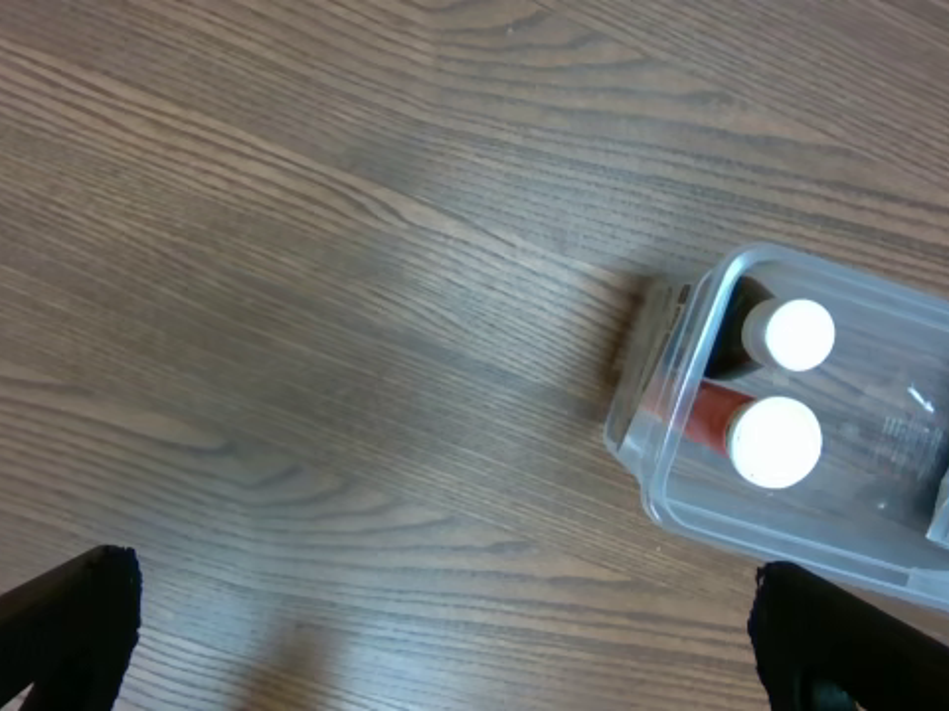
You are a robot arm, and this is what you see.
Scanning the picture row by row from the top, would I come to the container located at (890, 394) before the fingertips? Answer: Yes.
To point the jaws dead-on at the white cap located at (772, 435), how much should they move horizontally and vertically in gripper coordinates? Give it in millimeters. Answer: Shift 121 mm right and 57 mm down.
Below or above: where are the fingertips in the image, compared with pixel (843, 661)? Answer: The fingertips appear above pixel (843, 661) in the image.
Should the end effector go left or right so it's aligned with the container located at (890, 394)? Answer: For the container located at (890, 394), it's right.
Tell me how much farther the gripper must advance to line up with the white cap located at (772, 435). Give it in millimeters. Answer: Still 128 mm.
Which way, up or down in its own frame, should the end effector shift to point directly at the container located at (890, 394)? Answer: You'd move down.
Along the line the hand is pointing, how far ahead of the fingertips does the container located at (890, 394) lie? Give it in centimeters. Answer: 27.0 cm or so.
